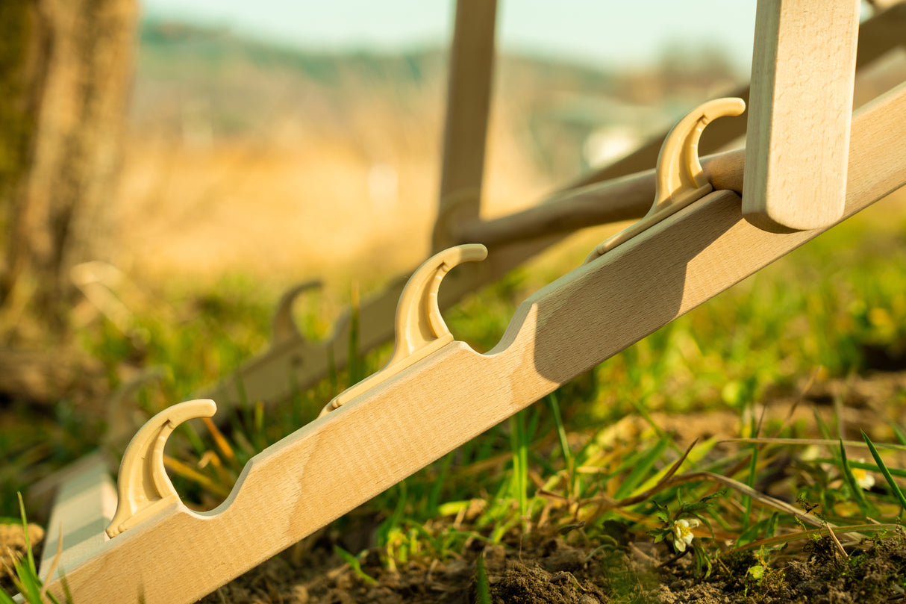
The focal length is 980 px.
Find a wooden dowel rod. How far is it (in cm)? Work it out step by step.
Position in the image: (594, 205)
Opposite edges: (458, 240), (744, 161)
Apparent size = √((744 − 458)² + (240 − 161)²) = 297 px
Actual size ≈ 14.7 cm
Depth = focal length × actual size ÷ apparent size = 980 × 14.7 ÷ 297 = 48.5 cm
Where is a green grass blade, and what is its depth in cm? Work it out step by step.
Position in the image: (520, 460)
Opposite edges: (517, 413), (523, 515)
Apparent size = √((523 − 517)² + (515 − 413)²) = 102 px
Actual size ≈ 5.2 cm
Depth = focal length × actual size ÷ apparent size = 980 × 5.2 ÷ 102 = 50.0 cm
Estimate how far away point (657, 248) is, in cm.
40.3
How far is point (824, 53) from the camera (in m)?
0.371
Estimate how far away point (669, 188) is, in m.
0.414
